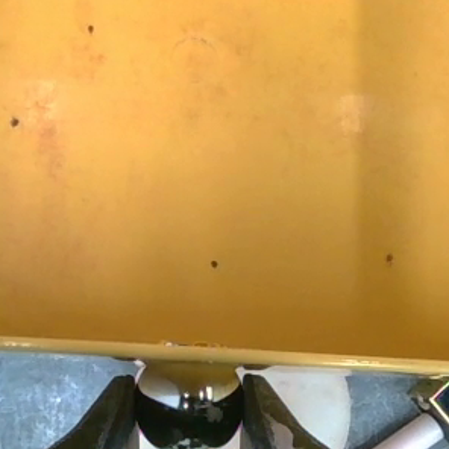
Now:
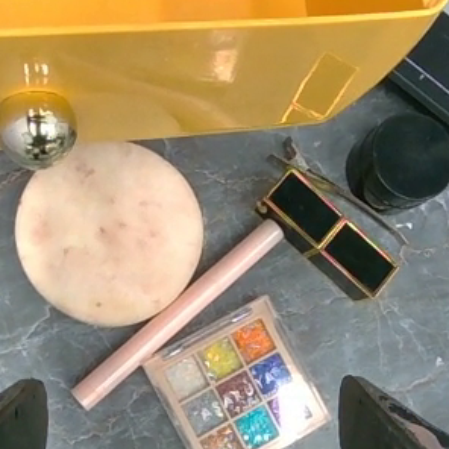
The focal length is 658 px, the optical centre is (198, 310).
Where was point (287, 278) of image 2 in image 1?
out of view
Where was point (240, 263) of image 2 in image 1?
out of view
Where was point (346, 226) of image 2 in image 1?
out of view
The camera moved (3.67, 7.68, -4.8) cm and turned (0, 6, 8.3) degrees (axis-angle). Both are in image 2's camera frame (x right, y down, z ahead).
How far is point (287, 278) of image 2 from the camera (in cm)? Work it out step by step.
Match in image 1: out of view, so can't triangulate
Estimated depth ≈ 33.8 cm
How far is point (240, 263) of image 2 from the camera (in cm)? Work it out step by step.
Match in image 1: out of view, so can't triangulate
Estimated depth ≈ 32.2 cm
